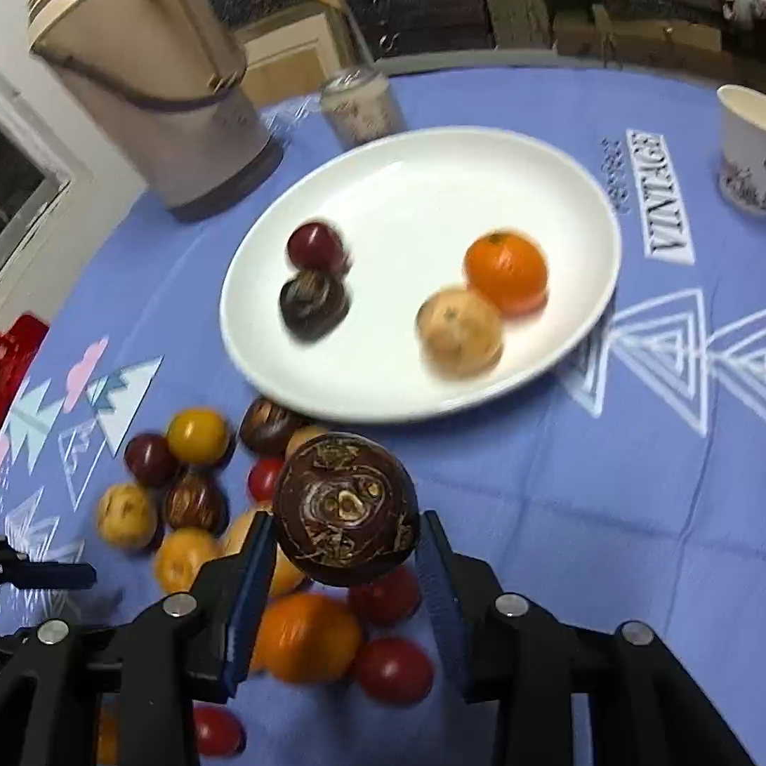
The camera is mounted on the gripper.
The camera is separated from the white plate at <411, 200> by 11.6 in.
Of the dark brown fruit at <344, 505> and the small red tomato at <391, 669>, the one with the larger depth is the small red tomato.
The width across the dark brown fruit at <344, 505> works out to 1.5 in.
